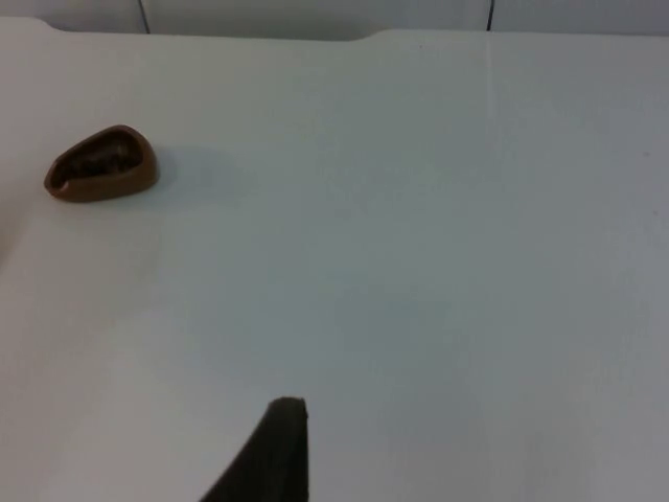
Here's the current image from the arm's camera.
The camera's distance to point column 300, row 27 comes out to 742 millimeters.
The range from the camera to point column 381, row 295 is 481 millimeters.
Between point column 237, row 21 and point column 496, row 319, the greater distance from the camera belongs to point column 237, row 21.
